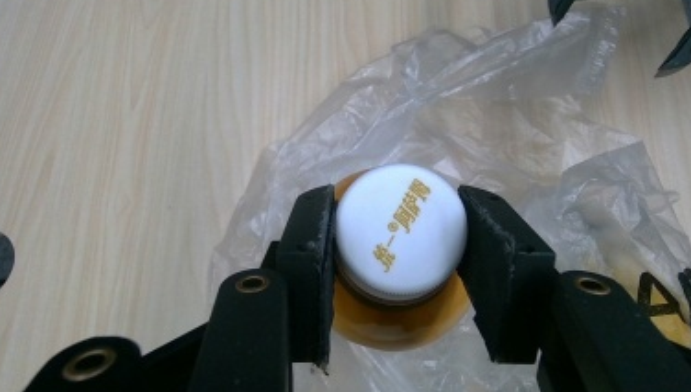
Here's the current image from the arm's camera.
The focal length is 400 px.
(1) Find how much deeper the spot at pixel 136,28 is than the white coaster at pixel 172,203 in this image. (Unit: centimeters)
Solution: No white coaster in view.
